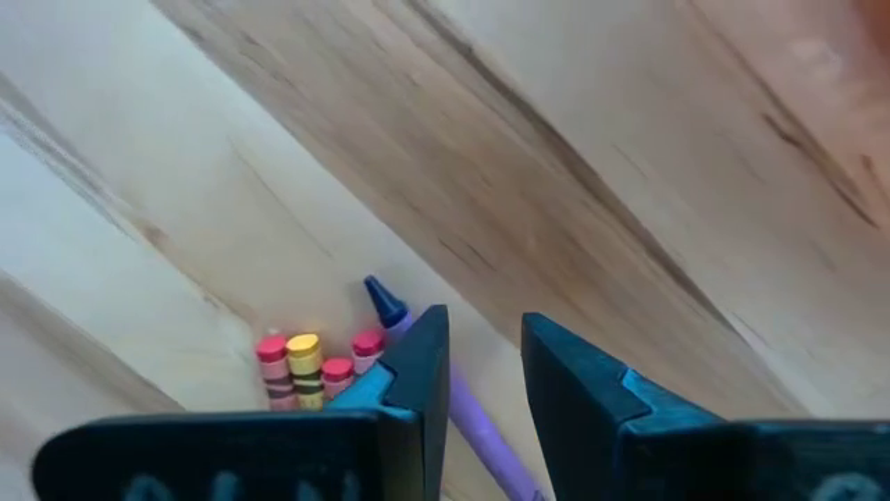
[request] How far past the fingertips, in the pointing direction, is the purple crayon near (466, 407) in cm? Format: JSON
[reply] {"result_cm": 0.6}
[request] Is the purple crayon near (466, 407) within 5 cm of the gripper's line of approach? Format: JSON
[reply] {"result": true}
